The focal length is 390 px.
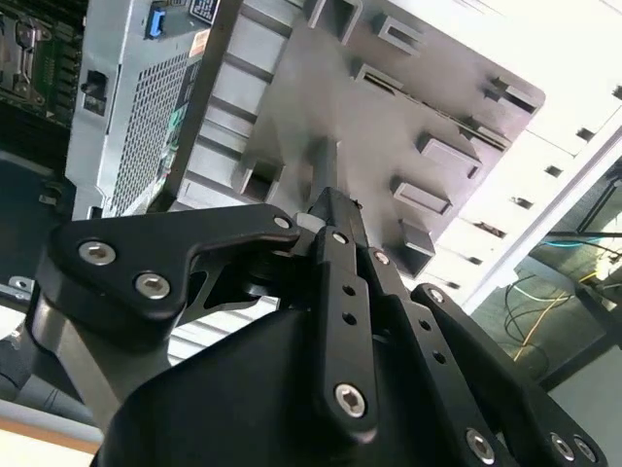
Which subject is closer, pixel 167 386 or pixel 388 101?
pixel 167 386

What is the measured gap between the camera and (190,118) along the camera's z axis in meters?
0.335

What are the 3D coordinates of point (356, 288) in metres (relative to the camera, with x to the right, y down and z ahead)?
(0.012, 0.015, 0.099)

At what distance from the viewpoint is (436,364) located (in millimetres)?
83

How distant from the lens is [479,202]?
387 millimetres

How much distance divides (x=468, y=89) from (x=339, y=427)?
1.079 feet

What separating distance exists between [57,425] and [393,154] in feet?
2.976

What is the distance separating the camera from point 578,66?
317 millimetres

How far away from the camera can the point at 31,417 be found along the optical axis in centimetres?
78.6

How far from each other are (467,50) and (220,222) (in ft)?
0.959

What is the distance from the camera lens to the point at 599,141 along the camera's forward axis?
34.8 centimetres

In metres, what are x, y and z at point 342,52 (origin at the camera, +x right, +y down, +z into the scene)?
(0.027, -0.145, 0.312)

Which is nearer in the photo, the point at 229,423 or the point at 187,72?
the point at 229,423

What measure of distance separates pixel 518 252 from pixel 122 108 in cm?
39.8

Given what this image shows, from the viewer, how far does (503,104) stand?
30.8cm

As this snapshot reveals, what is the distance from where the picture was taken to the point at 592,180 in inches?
14.43

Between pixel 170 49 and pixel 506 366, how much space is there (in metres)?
0.234

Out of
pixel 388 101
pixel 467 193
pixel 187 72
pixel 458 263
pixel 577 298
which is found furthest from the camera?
pixel 577 298

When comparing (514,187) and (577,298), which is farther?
(577,298)

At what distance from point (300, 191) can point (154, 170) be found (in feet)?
0.448

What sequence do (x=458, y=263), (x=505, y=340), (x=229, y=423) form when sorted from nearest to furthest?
(x=229, y=423) → (x=458, y=263) → (x=505, y=340)

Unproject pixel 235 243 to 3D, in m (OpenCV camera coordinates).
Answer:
(-0.019, 0.003, 0.101)

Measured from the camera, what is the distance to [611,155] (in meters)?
0.353
